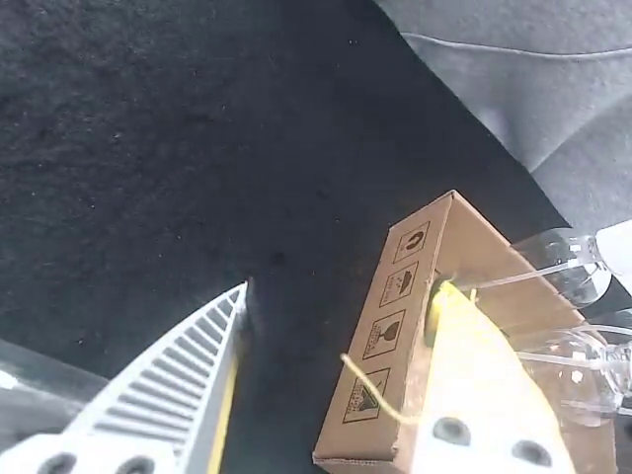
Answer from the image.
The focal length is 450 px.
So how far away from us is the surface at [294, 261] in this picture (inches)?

It's 9.2 in away.

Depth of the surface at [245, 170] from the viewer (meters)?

Somewhere near 0.241 m.

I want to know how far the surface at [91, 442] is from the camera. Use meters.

Looks like 0.072 m.

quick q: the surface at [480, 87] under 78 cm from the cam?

Yes.

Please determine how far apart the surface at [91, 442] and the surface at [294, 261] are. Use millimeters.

About 165 mm apart.

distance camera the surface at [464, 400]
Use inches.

It's roughly 3.4 in from the lens.

